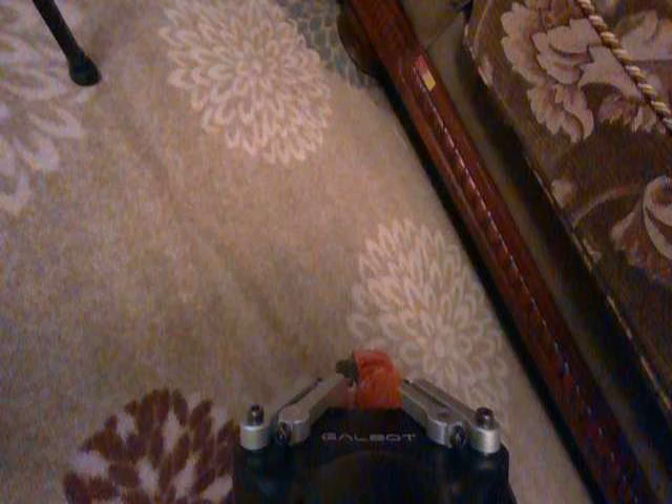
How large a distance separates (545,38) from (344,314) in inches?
17.47

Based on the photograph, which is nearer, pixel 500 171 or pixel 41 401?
pixel 41 401

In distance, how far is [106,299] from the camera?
0.410 metres

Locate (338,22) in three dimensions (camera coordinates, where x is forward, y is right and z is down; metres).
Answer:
(0.846, -0.005, -0.436)

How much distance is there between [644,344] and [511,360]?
1.024 ft

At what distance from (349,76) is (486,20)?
34.4 cm

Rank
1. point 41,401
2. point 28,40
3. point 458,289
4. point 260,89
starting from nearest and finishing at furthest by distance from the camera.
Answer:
point 41,401 < point 28,40 < point 260,89 < point 458,289

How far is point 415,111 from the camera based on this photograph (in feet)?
2.437

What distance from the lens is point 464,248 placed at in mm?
848

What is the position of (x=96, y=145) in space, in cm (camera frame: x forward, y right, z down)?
(45.2, -32.6, -11.1)

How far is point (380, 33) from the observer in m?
0.733

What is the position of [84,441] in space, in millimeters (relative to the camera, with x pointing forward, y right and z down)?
(361, -273, 148)

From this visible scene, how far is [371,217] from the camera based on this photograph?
70.3 centimetres

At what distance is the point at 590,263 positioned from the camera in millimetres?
547

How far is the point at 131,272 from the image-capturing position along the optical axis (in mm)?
433

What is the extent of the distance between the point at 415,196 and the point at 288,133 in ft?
1.059

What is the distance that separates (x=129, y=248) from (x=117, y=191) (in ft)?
0.205

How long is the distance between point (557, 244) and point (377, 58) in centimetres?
50.5

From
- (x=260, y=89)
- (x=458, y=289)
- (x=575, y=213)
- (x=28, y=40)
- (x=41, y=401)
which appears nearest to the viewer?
(x=41, y=401)

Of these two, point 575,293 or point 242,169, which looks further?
point 575,293

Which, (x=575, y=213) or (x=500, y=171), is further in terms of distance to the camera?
(x=500, y=171)

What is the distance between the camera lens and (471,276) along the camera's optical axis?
83.5cm

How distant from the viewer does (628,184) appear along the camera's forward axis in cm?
49.1
